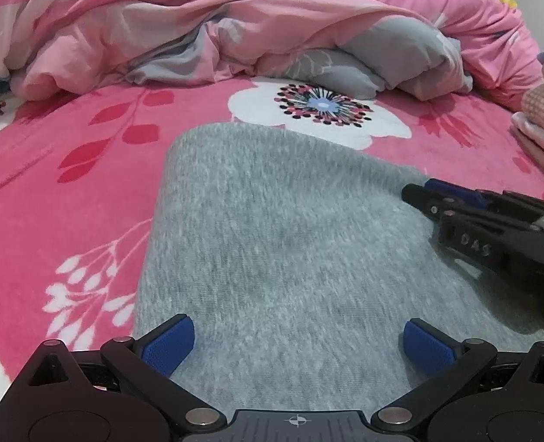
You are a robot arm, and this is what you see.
Could you tell me how far apart the spot at (322,52) and the pink bedsheet at (28,203) really are, in m? Use a full sentence. -> The 3D distance between the spot at (322,52) and the pink bedsheet at (28,203) comes to 0.433 m.
dist the spot at (120,195) to the folded grey garment at (280,255), in m? Use a full sentence. -> Measured point to point, the spot at (120,195) and the folded grey garment at (280,255) are 0.165 m apart.
Depth ordering question: the spot at (472,235) in front of the spot at (502,124) relative to the camera? Reply YES or NO. -> YES
